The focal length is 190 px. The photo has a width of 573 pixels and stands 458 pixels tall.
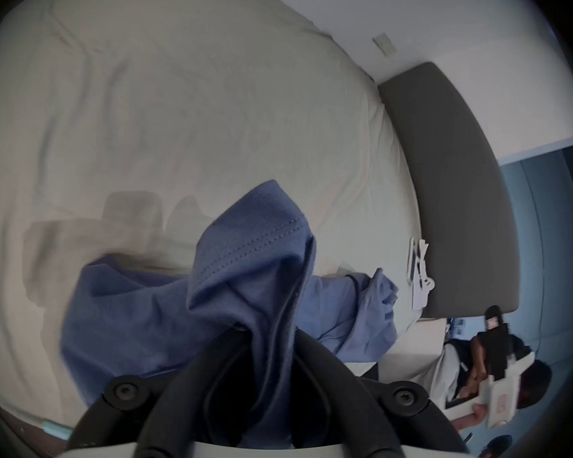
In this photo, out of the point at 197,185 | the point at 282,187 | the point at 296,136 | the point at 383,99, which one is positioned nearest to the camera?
the point at 197,185

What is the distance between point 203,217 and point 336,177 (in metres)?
0.25

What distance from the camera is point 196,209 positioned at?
0.546 feet

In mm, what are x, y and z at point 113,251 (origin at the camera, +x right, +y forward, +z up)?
(-136, 112, -18)

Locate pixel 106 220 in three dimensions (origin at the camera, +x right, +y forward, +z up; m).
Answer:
(-0.143, 0.110, 0.007)

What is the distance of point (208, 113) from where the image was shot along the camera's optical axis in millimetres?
188

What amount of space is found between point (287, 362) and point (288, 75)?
449 mm

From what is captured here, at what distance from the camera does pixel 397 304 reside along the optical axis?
1.557ft

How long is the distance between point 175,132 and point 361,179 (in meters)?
0.38

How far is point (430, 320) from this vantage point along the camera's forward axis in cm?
67.3

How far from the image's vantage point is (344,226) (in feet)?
1.06

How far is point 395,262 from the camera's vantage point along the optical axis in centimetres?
48.7

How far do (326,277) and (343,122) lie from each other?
0.38 metres

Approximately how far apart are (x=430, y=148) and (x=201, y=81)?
41.68 inches

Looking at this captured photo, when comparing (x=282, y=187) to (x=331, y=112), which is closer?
(x=282, y=187)

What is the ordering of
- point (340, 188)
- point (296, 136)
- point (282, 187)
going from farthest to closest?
point (340, 188) → point (296, 136) → point (282, 187)

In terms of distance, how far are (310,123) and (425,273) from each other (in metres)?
0.79

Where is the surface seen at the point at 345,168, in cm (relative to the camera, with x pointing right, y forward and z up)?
(11.9, 36.9, 12.2)

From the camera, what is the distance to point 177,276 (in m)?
0.14

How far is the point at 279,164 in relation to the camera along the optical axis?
248mm

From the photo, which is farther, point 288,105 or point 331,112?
point 331,112

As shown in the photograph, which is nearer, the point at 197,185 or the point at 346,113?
the point at 197,185

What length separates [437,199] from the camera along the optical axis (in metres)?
0.73
